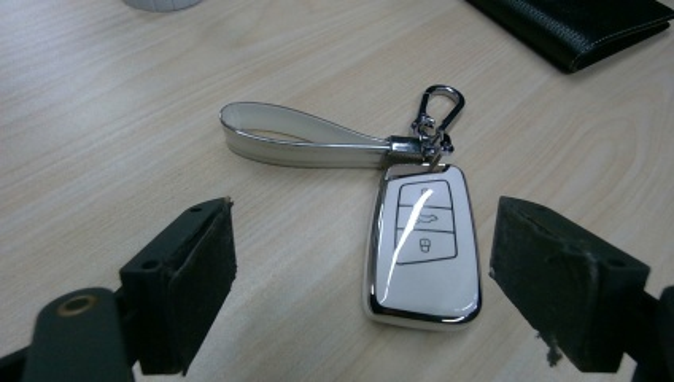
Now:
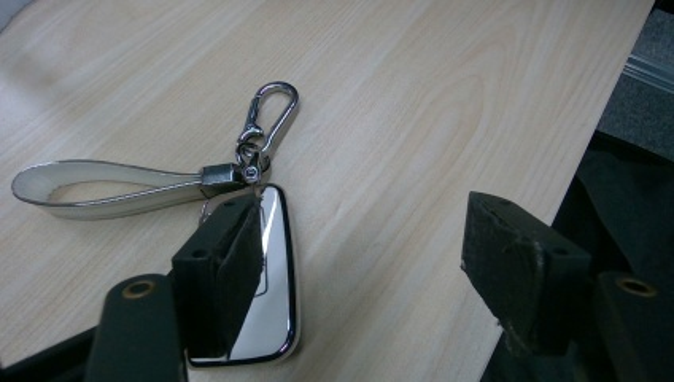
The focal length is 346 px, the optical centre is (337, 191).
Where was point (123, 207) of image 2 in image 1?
[306, 156]
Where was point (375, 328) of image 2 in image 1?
hidden
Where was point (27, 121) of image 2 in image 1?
[217, 72]
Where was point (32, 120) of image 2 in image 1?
[221, 71]
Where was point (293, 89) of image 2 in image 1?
[458, 94]
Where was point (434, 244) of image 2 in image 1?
hidden
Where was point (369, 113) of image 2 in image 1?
[527, 130]
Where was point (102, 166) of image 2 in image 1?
[287, 118]
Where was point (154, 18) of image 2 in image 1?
[330, 15]
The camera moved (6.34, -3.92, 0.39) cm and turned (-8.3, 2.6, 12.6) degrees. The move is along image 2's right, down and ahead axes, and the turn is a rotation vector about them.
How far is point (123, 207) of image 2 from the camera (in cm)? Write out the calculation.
Same point in image 1: (306, 156)
Lens distortion: small
With the camera's turn undone = (306, 156) rotated by (8.3, -2.6, -12.6) degrees = (277, 114)
Parallax in x = 277 - 123 = 154 px
Pixels from centre = 277 - 337 = -60 px
Depth = (focal length * move right - pixels from centre * move ahead) / parallax = (346 * 6.34 - (-60) * 0.39) / 154 = (2193.64 - (-23.4)) / 154 = 2217.04 / 154 = 14.4 cm
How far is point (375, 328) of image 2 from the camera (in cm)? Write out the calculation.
Same point in image 1: hidden, so can't triangulate
Depth by eye ≈ 13.2 cm
